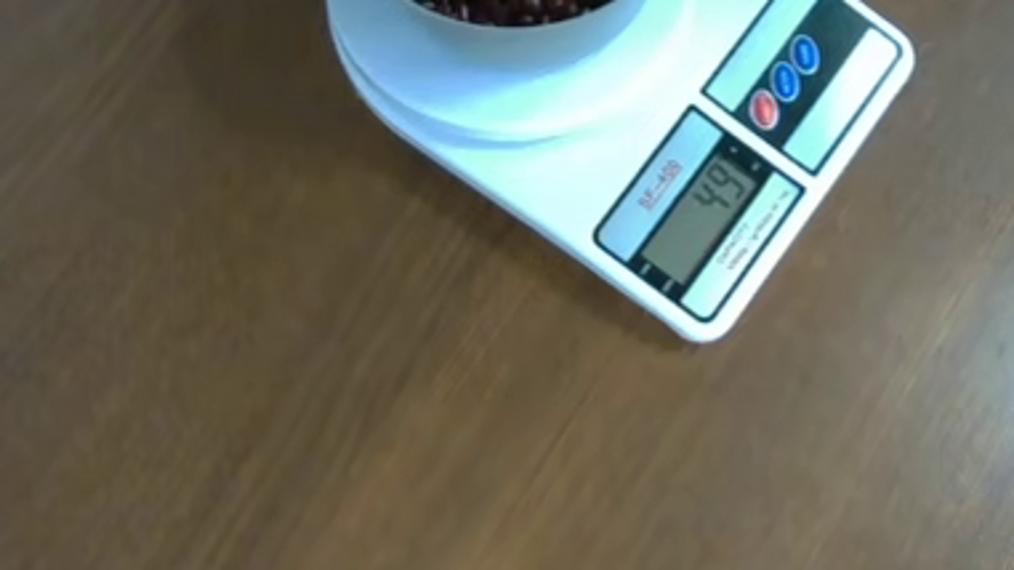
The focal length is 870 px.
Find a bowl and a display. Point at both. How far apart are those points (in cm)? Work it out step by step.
Bowl: at (546, 43), depth ~ 28.2 cm
Display: at (711, 203), depth ~ 33.0 cm
Difference across the image ~ 7.4 cm
Depth difference = 33.0 - 28.2 = 4.8 cm
Distance = sqrt(difference across the image**2 + depth difference**2) = sqrt(7.4**2 + 4.8**2) = 8.8 cm
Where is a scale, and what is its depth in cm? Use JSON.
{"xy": [664, 150], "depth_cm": 33.0}
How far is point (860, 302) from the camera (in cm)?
34.1
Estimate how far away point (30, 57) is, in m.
0.365
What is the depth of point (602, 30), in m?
0.289
